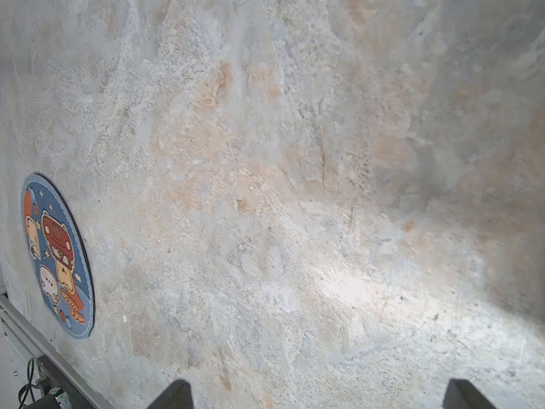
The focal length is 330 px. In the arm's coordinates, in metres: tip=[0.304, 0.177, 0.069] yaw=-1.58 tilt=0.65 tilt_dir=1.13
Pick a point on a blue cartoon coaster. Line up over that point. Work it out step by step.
Blue cartoon coaster: pixel (59, 257)
Spot straight below the gripper: (395, 306)
Gap right in the image ≈ -0.395 m
Gap up in the image ≈ -0.068 m (measured in the arm's xy plane; from this camera angle, the point appears above the landing spot)
Image right, in the arm's axes = (cos(yaw), sin(yaw)) = (cos(-1.58), sin(-1.58)) = (-0.009, -1.000)
Image up, in the arm's axes = (-sin(yaw), cos(yaw)) = (1.000, -0.009)
Move = gap right * image right + gap up * image up = -0.395 * (-0.009, -1.000) + (-0.068) * (1.000, -0.009) = (-0.064, 0.396) m
New position = tip + move = (0.304, 0.177) + (-0.064, 0.396) = (0.240, 0.573) m
Distance to move = sqrt((-0.064)^2 + 0.396^2) = 0.401 m
Lined up already (within 0.02 m)? 0.401 >= 0.02, so no
